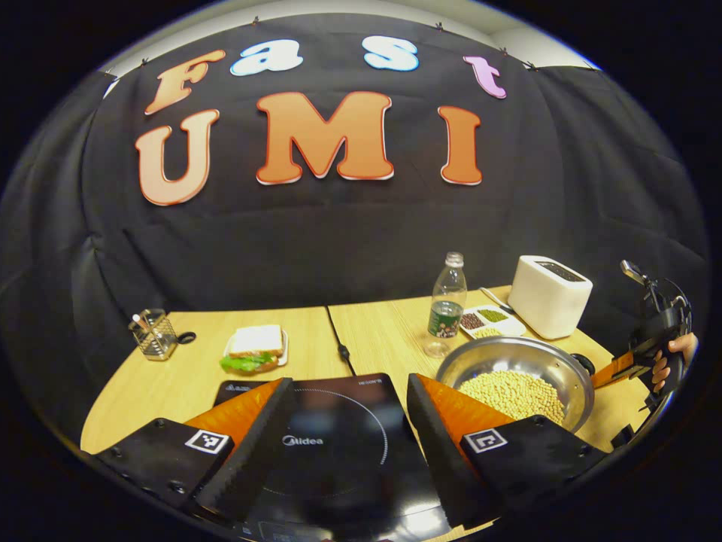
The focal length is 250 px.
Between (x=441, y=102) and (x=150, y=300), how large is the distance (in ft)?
3.789

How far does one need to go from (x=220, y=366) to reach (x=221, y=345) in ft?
0.247

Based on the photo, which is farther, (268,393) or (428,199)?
(428,199)

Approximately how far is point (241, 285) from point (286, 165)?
0.392 meters

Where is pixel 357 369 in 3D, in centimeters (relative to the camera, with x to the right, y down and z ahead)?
(-0.4, 20.2, 40.4)

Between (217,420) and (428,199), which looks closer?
(217,420)

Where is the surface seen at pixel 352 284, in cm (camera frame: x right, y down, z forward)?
(-2.4, 4.2, 67.1)

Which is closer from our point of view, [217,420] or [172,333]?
[217,420]

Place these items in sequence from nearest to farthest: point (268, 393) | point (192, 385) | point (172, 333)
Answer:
point (268, 393), point (192, 385), point (172, 333)

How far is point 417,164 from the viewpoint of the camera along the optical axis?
0.548 meters

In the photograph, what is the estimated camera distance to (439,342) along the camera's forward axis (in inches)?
16.02

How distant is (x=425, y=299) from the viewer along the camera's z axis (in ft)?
2.157

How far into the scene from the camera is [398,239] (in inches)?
24.49

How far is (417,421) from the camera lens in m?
0.109

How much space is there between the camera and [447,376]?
311 mm

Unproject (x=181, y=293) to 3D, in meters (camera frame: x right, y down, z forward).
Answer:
(-0.566, 0.079, 0.606)

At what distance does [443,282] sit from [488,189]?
438 mm

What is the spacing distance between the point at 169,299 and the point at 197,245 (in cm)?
27.3

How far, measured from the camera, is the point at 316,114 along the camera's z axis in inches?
18.21

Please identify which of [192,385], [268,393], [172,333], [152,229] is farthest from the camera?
[152,229]

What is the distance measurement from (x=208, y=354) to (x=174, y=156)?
23.32 inches

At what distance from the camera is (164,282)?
58.0cm

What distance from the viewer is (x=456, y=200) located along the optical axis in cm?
60.1
